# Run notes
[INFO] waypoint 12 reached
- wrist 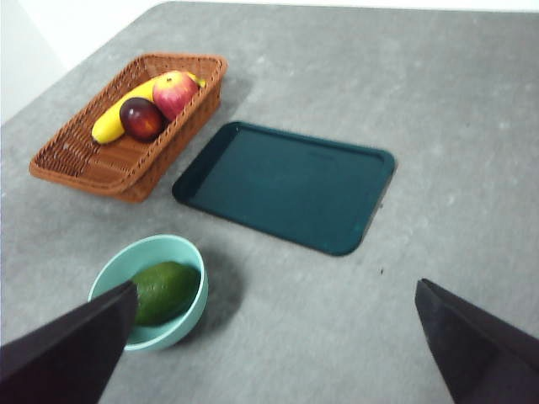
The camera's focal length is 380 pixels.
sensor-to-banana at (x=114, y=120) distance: 0.582 metres
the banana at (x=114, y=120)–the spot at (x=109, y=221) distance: 0.165 metres
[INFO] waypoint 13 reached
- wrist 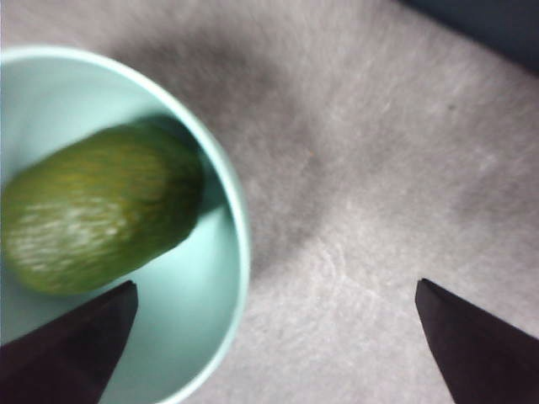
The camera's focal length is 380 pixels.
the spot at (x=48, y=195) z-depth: 0.121 metres
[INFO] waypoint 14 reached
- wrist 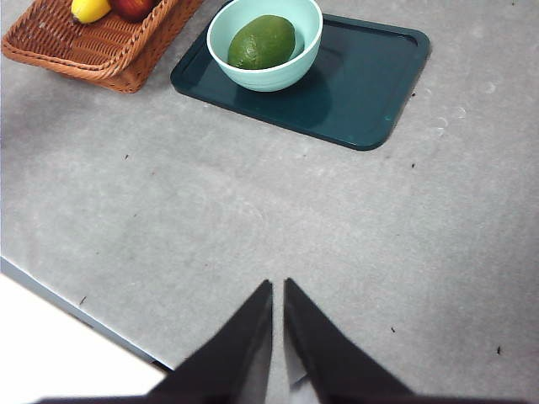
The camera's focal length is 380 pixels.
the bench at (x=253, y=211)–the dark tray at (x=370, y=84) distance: 0.186 metres
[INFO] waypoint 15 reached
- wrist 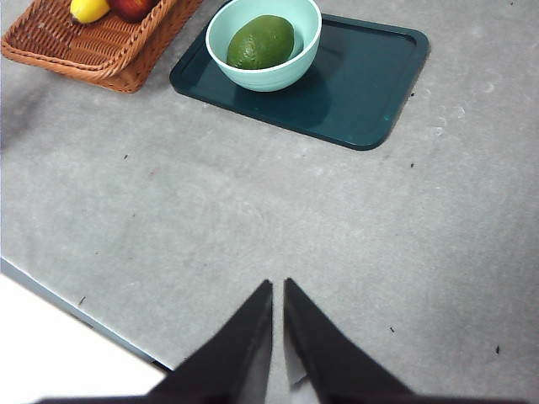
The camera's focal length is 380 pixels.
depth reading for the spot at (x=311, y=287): 0.321 metres
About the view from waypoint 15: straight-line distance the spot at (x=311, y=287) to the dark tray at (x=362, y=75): 0.236 metres
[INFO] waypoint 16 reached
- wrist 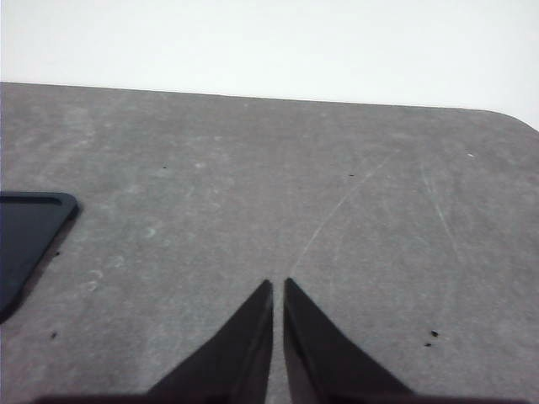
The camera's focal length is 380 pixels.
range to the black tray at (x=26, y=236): 0.319 metres
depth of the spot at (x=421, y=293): 0.309 metres
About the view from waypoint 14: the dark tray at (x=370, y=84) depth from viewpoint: 0.405 metres
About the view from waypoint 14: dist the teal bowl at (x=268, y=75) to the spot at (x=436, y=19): 0.216 metres
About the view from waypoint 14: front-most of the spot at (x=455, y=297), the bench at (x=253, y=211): the spot at (x=455, y=297)
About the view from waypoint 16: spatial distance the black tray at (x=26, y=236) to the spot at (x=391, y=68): 0.622 metres
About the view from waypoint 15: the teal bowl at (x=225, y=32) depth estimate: 0.412 metres
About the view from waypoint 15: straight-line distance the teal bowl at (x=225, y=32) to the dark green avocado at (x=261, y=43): 0.053 metres
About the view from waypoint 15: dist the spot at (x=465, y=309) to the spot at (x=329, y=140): 0.193 metres
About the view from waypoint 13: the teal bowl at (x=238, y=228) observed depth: 0.112 metres
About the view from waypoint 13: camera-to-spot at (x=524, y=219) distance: 0.152 metres
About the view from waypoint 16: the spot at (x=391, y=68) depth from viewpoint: 0.692 metres
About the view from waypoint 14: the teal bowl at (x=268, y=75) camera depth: 0.371 metres
